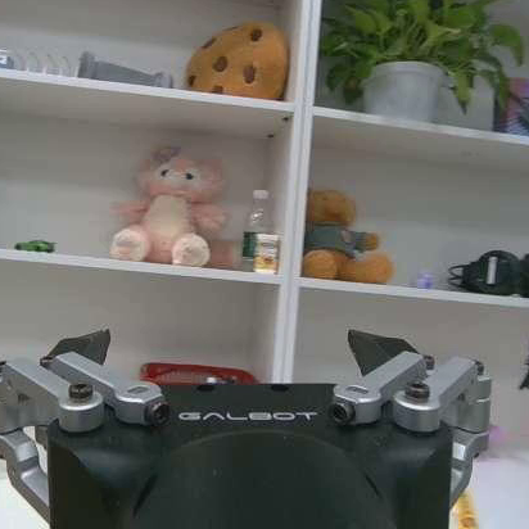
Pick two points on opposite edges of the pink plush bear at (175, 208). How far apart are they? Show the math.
Actual size: about 19.7 cm
Edges: (138, 201), (225, 218)
Size in pixels = sqrt((225 - 138)^2 + (218 - 201)^2) = 89 px
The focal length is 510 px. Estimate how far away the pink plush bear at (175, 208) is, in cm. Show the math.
Depth = focal length * actual size / size in pixels = 510 * 19.7 / 89 = 112.9 cm
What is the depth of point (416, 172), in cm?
128.9
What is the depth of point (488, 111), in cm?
129.5
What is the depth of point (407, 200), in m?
1.282
